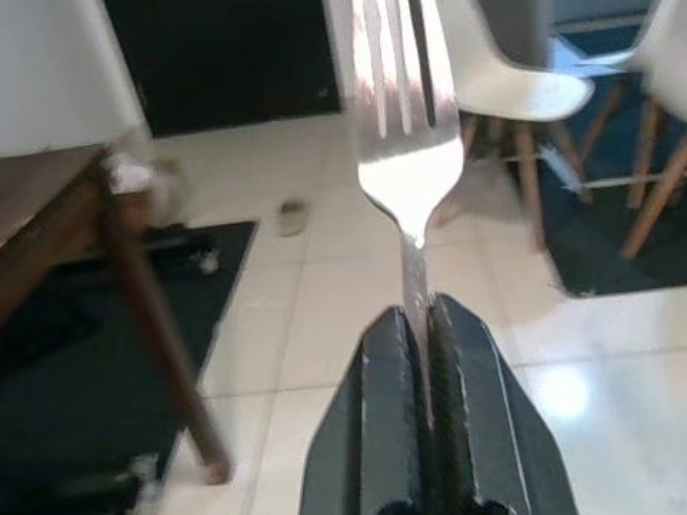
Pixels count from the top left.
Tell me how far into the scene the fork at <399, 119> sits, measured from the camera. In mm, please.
128
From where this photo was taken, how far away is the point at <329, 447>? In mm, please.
78
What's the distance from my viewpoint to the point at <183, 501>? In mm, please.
1007
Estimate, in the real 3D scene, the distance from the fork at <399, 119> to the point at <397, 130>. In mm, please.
3
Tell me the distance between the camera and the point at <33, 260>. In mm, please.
591
